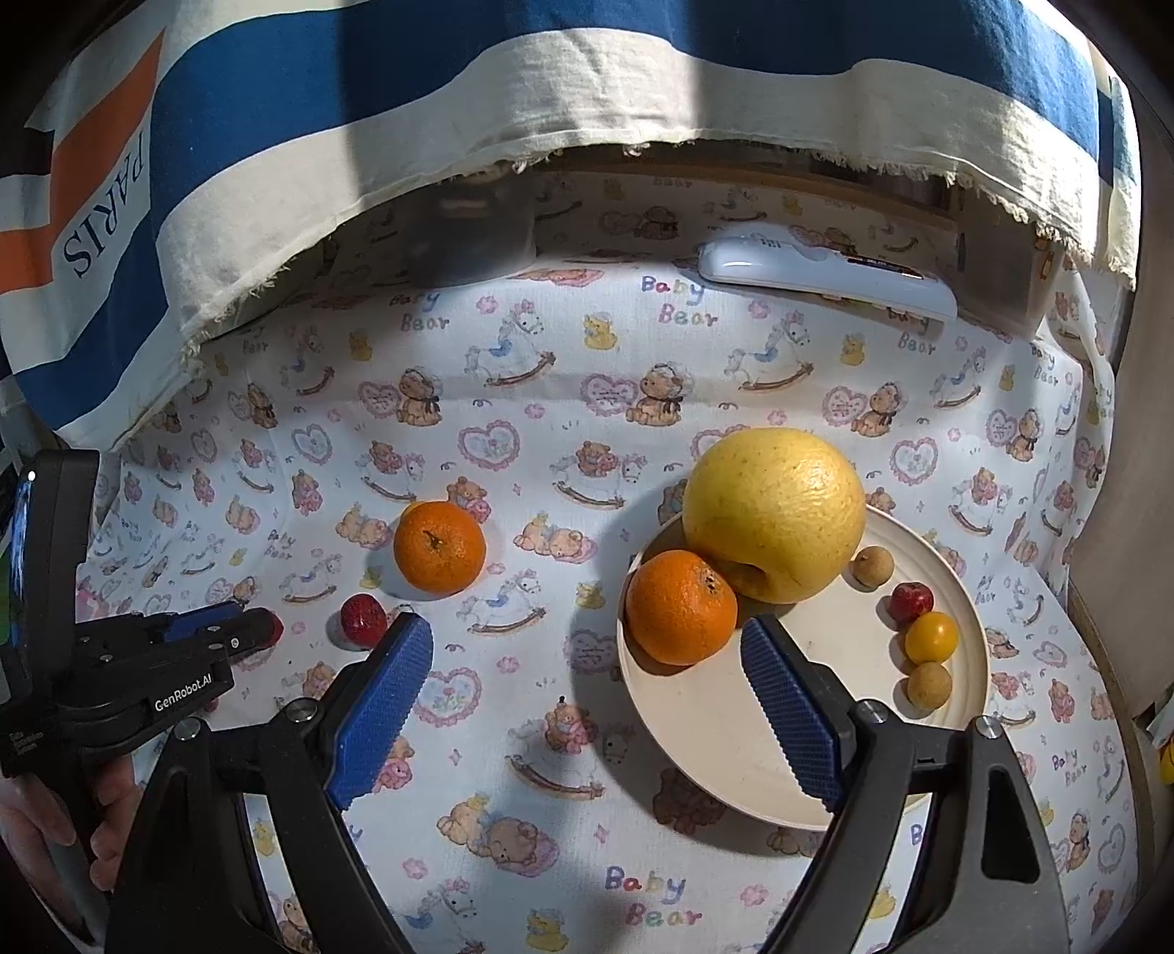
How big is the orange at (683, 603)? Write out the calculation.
Actual size ≈ 4.4 cm
Edge pixels: (641, 646), (715, 571)
Size in the image = √((715 − 641)² + (646 − 571)²) = 105 px
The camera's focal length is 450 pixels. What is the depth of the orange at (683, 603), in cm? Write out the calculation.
Distance = focal length × actual size ÷ size in the image = 450 × 4.4 ÷ 105 = 18.9 cm
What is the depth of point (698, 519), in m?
0.192
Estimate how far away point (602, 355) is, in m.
0.213
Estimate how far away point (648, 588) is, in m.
0.182
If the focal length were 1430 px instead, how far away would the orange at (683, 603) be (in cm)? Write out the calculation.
Distance = focal length × actual size ÷ size in the image = 1430 × 4.4 ÷ 105 = 59.9 cm
